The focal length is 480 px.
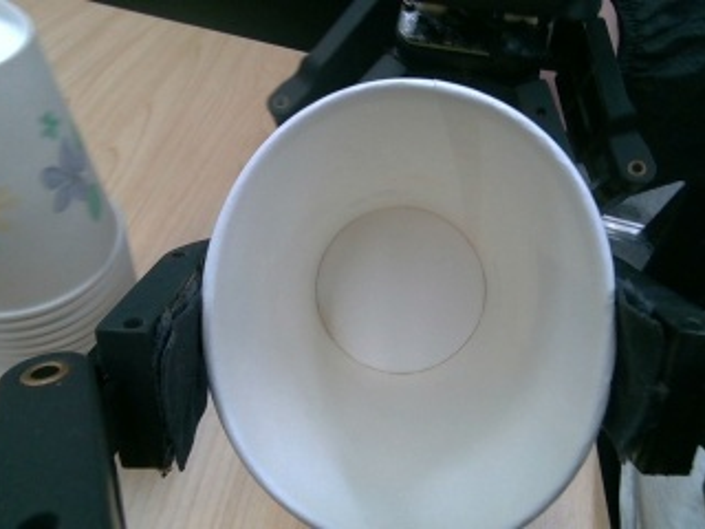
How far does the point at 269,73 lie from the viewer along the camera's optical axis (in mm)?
463

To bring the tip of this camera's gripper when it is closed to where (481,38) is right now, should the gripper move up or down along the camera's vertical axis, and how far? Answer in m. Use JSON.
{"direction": "up", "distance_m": 0.082}

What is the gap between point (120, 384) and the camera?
6.9 centimetres

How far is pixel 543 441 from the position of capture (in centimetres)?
8.5

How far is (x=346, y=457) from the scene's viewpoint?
9.3cm

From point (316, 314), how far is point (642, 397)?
0.249ft

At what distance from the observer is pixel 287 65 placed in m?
0.478

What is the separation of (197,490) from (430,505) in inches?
6.73

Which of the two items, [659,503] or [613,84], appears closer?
[613,84]

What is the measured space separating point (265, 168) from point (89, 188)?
10.5cm

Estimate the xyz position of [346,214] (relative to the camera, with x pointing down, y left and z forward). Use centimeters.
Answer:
(-1.2, 0.2, 12.0)

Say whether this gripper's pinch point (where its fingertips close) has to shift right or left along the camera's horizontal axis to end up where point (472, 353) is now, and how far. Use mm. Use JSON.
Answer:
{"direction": "right", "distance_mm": 24}

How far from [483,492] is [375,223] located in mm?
67

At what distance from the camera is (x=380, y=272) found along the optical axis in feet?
0.421

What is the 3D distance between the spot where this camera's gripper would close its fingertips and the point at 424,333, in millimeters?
22

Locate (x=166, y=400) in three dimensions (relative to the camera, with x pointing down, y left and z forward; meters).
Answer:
(0.021, 0.028, 0.071)

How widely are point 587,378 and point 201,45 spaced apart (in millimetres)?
498

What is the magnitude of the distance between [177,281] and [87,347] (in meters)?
0.138

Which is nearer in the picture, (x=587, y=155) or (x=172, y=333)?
(x=172, y=333)

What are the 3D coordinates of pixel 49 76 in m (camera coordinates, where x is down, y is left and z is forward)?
(-0.056, 0.091, 0.138)

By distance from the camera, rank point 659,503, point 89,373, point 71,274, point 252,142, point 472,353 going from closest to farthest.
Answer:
point 89,373
point 472,353
point 71,274
point 659,503
point 252,142

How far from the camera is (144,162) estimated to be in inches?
13.89

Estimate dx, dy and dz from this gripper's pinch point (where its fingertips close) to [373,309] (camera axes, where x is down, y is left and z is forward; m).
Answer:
(0.005, 0.000, 0.016)

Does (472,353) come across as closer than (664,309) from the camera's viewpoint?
No

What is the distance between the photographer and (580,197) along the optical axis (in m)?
0.079

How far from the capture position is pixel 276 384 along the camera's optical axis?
0.096 meters

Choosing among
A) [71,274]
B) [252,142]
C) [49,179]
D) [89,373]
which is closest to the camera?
[89,373]
